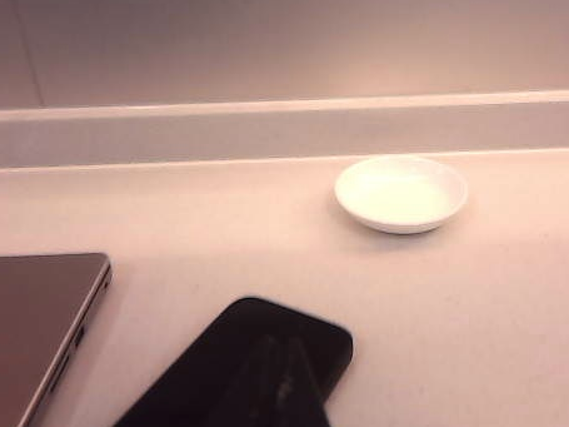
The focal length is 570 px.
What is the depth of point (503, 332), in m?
0.329
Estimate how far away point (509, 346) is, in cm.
31.8
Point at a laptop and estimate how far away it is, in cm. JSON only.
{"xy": [10, 318], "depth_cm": 31.8}
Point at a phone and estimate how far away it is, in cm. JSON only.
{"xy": [176, 403], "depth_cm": 27.7}
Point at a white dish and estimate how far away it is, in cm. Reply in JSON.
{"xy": [397, 194], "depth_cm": 45.7}
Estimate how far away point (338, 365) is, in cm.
29.6
